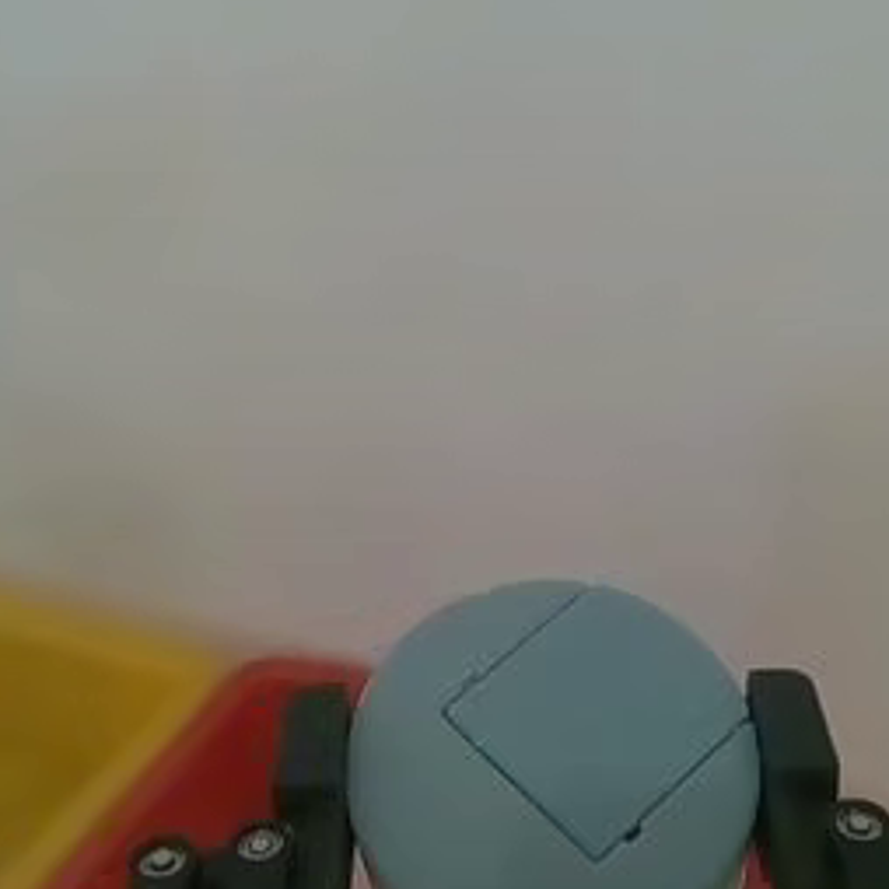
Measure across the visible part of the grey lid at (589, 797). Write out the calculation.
True span ≈ 4.6 cm
Edge pixels: (351, 797), (757, 797)
Span in the image = 757 − 351 = 406 px
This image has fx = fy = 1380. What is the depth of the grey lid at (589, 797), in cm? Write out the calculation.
Distance = focal length × true span ÷ span in the image = 1380 × 4.6 ÷ 406 = 15.6 cm
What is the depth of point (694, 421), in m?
0.31
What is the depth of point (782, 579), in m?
0.33
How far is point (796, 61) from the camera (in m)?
0.26
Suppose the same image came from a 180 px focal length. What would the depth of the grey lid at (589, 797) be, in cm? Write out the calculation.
Distance = focal length × true span ÷ span in the image = 180 × 4.6 ÷ 406 = 2.0 cm
